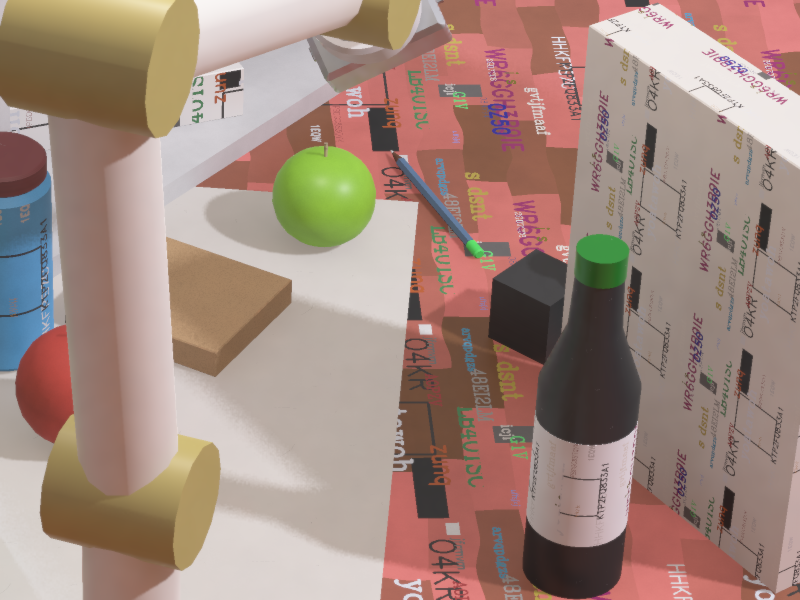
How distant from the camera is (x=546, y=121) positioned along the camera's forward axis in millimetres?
2401

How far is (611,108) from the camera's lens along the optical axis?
194.9 centimetres

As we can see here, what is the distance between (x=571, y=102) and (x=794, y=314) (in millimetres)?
589

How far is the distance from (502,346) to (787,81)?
42.2cm

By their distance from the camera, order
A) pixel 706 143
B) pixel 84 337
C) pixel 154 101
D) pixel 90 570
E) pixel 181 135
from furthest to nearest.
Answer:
1. pixel 181 135
2. pixel 706 143
3. pixel 90 570
4. pixel 84 337
5. pixel 154 101

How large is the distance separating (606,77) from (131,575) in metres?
0.432

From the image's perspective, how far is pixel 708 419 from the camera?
196.6 cm

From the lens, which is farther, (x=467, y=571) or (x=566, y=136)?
(x=566, y=136)

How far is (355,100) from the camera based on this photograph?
241.4 centimetres

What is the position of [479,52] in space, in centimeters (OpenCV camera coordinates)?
(6.0, -18.7, 247.9)

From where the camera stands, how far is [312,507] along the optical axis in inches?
79.29

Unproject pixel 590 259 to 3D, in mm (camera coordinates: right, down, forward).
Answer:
(107, -23, 1838)

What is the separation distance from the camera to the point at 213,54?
1.612 metres

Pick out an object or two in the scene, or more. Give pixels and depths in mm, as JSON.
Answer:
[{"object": "block", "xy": [529, 305], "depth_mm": 2134}]

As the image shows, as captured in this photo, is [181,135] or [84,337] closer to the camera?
[84,337]

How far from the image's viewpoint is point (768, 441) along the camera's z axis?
1.924 m

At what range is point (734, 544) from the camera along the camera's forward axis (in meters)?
1.984

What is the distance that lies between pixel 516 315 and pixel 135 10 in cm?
67.5
